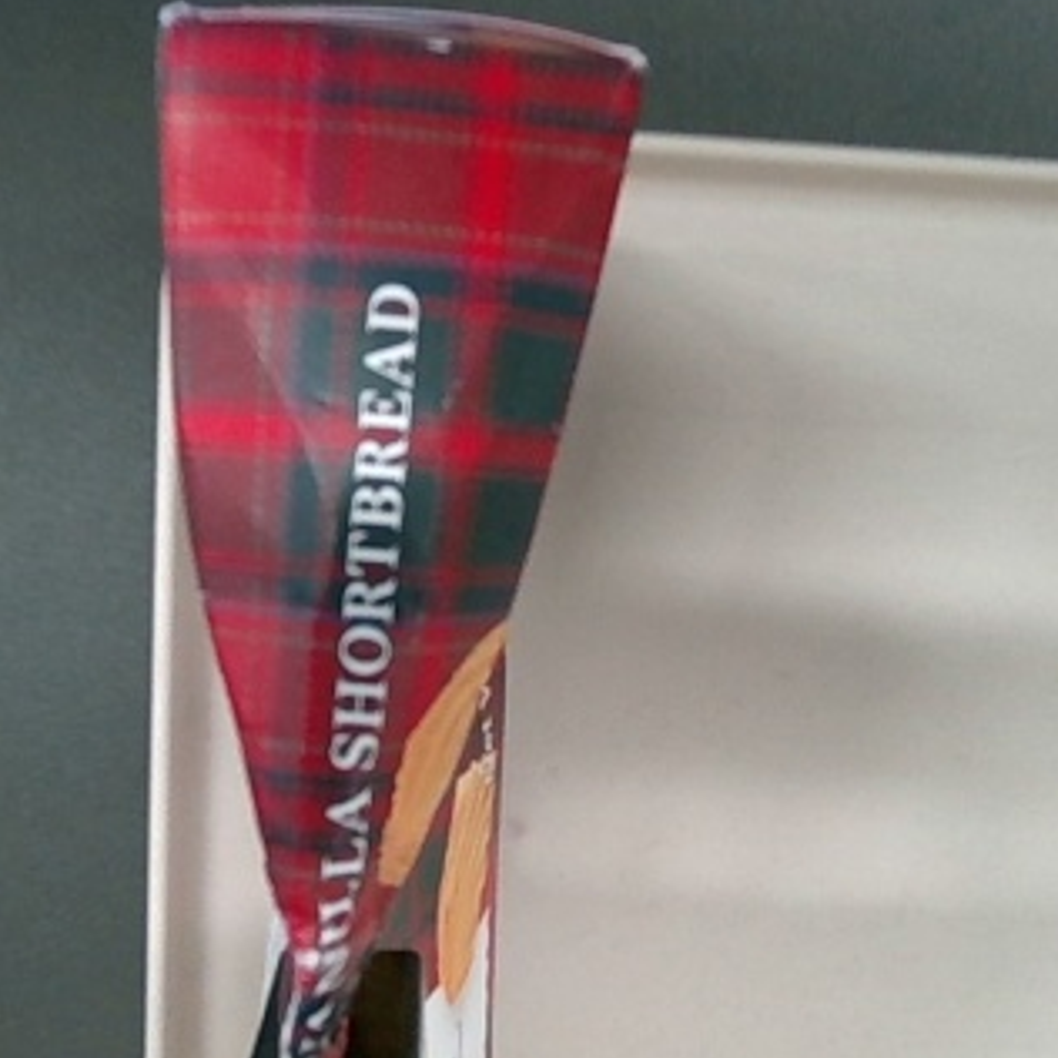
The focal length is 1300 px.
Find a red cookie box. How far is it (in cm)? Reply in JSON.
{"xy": [393, 544], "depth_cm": 10.5}
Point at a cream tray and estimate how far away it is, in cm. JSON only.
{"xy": [962, 711], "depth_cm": 25.8}
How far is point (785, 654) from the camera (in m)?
0.25
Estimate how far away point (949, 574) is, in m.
0.26
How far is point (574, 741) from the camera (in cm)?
25.3
